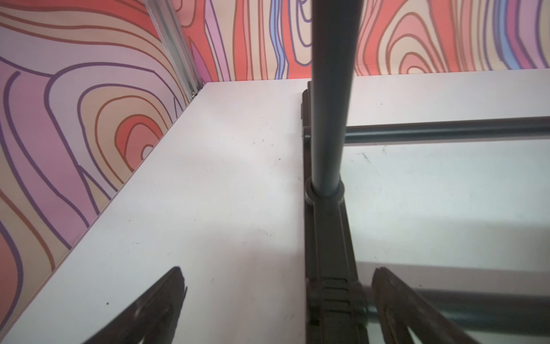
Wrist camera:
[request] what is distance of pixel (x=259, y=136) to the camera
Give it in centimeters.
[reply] 28.2 centimeters
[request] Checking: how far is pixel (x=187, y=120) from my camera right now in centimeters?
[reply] 33.3 centimeters
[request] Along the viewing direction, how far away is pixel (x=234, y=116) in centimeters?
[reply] 32.6 centimeters
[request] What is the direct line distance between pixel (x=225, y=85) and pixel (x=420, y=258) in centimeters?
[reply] 41.0 centimeters
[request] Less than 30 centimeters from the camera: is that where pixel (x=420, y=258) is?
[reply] Yes
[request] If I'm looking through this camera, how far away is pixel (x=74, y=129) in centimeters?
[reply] 24.8 centimeters
